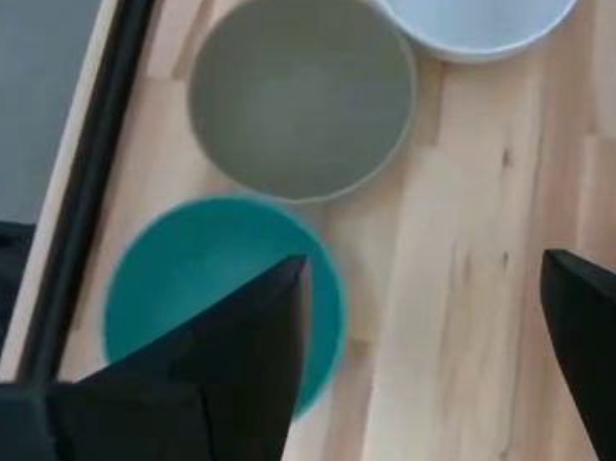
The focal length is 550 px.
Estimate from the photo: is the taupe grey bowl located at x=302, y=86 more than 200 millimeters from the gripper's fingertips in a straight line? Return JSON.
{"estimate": true}
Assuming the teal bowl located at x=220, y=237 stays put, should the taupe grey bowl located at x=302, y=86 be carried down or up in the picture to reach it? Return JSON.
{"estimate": "down"}
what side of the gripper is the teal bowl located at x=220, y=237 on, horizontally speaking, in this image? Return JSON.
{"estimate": "left"}
